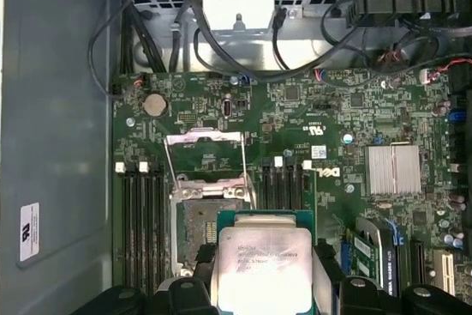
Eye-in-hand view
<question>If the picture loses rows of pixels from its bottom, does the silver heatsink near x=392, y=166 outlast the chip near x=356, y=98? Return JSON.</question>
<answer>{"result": "no"}</answer>
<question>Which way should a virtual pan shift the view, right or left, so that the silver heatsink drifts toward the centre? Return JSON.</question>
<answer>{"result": "right"}</answer>
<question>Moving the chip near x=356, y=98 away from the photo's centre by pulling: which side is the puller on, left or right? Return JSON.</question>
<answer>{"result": "right"}</answer>
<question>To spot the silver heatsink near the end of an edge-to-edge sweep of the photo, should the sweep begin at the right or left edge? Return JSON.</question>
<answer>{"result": "left"}</answer>
